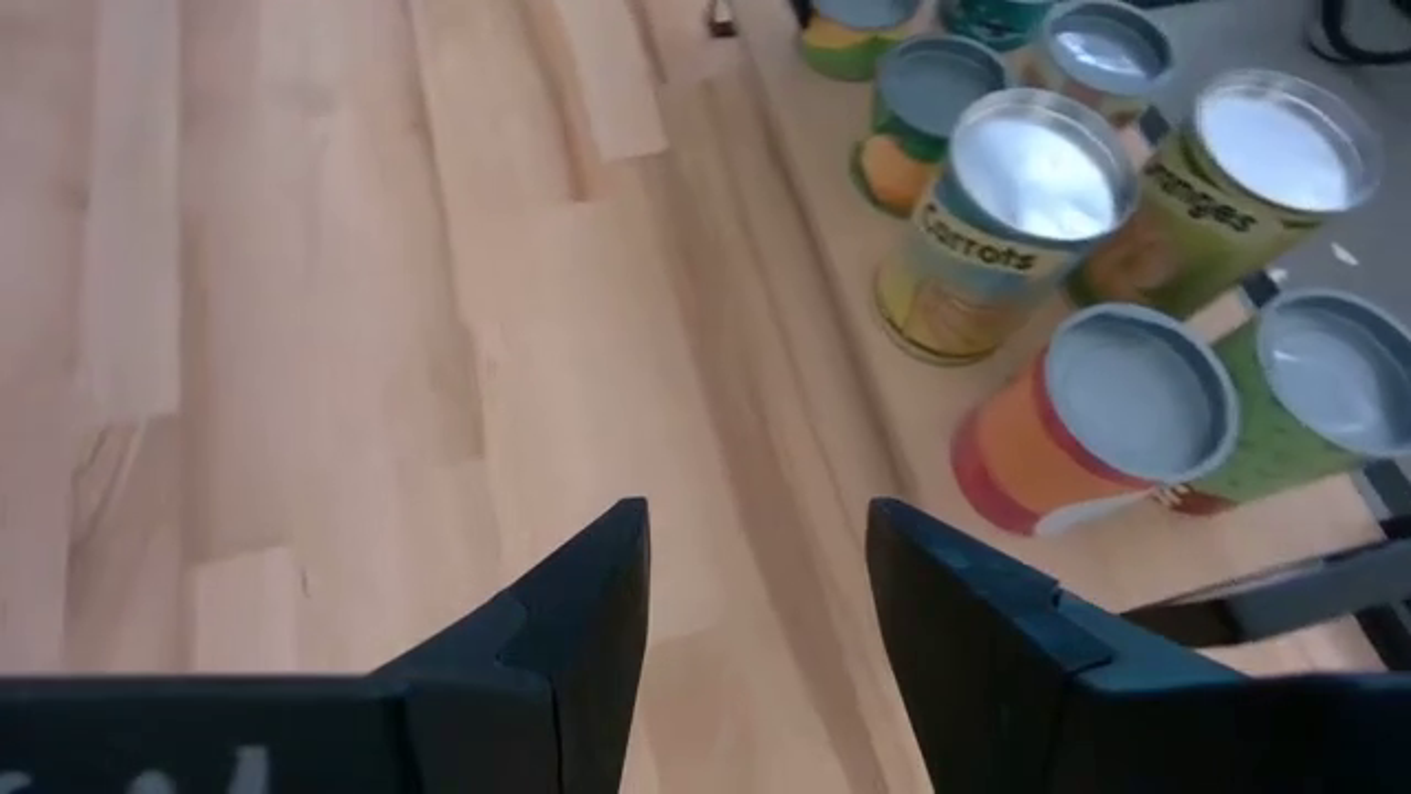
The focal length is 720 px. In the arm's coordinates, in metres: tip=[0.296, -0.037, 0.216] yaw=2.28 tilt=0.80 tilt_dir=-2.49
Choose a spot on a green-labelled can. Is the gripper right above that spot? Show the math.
Green-labelled can: pixel (1315, 356)
Spot straight below the gripper: (696, 666)
Offset right in the image ≈ 0.217 m
Offset up in the image ≈ 0.095 m
Image right, in the arm's axes = (cos(yaw), sin(yaw)) = (cos(2.28), sin(2.28)) = (-0.651, 0.759)
Image up, in the arm's axes = (-sin(yaw), cos(yaw)) = (-0.759, -0.651)
Move = offset right * image right + offset up * image up = 0.217 * (-0.651, 0.759) + 0.095 * (-0.759, -0.651) = (-0.213, 0.103) m
New position = tip + move = (0.296, -0.037) + (-0.213, 0.103) = (0.083, 0.066) m
Length of the move = sqrt((-0.213)^2 + 0.103^2) = 0.237 m
Lined up (within 0.02 m)? 0.237 >= 0.02, so no
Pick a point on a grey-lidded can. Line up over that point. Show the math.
Grey-lidded can: pixel (1030, 195)
Spot straight below the gripper: (696, 666)
Offset right in the image ≈ 0.112 m
Offset up in the image ≈ 0.145 m
Image right, in the arm's axes = (cos(yaw), sin(yaw)) = (cos(2.28), sin(2.28)) = (-0.651, 0.759)
Image up, in the arm's axes = (-sin(yaw), cos(yaw)) = (-0.759, -0.651)
Move = offset right * image right + offset up * image up = 0.112 * (-0.651, 0.759) + 0.145 * (-0.759, -0.651) = (-0.183, -0.009) m
New position = tip + move = (0.296, -0.037) + (-0.183, -0.009) = (0.113, -0.046) m
Length of the move = sqrt((-0.183)^2 + (-0.009)^2) = 0.183 m
Lined up before the move (within 0.02 m)? 0.183 >= 0.02, so no
